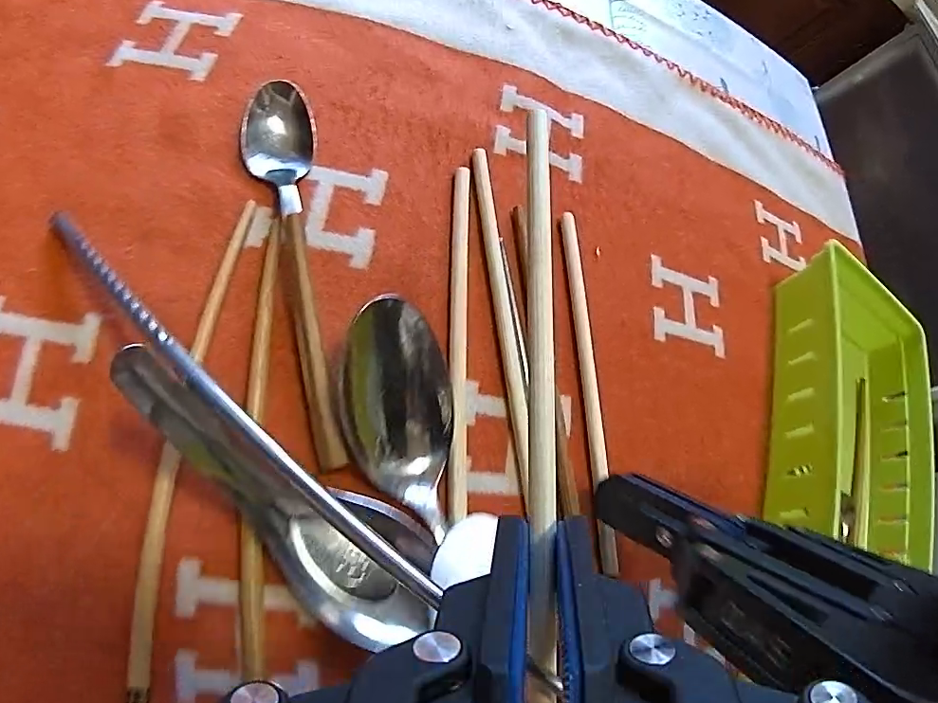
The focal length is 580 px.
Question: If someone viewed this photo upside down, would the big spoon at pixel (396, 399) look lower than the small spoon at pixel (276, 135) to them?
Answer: no

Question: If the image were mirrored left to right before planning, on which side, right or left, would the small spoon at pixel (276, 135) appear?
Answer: right

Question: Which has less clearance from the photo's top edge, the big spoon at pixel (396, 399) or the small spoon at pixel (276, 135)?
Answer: the small spoon

